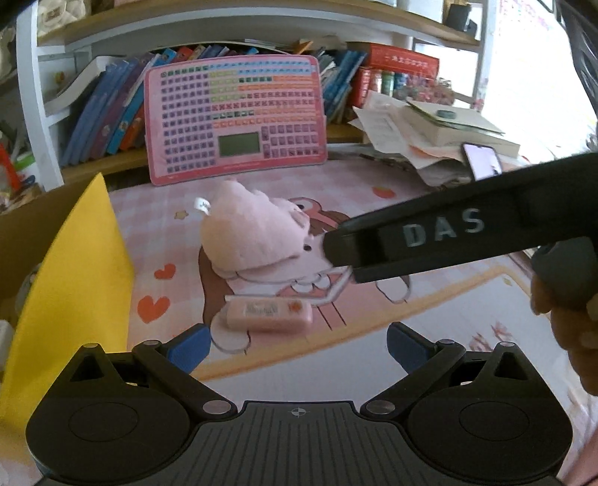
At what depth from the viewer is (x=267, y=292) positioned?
258 millimetres

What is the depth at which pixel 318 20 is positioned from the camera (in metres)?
0.507

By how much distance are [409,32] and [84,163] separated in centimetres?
80.3

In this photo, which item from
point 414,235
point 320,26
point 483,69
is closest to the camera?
point 414,235

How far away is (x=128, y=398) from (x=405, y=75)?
0.757 meters

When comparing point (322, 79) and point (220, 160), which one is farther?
point (322, 79)

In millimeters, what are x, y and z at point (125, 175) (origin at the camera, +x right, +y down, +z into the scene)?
(-335, -157, 442)

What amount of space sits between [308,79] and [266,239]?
369mm

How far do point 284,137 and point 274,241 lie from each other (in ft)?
0.937

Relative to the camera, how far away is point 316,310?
245 millimetres

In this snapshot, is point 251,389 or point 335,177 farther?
point 335,177

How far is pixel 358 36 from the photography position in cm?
56.5

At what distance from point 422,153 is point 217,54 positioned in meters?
0.399

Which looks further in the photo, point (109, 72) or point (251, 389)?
point (109, 72)

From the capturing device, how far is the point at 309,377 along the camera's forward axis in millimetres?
195

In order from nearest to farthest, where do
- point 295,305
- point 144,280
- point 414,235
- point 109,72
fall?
point 414,235 → point 295,305 → point 144,280 → point 109,72

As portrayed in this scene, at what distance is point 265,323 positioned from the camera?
215 millimetres

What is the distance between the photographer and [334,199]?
39.5cm

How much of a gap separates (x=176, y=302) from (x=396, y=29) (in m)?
0.727

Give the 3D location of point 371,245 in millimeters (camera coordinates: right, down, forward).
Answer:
(18, -3, 70)

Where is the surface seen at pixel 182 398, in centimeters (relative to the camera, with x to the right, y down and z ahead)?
(-3.1, 3.7, 6.2)

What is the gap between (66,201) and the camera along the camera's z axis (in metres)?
0.187

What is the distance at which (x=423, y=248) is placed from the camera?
6.3 cm
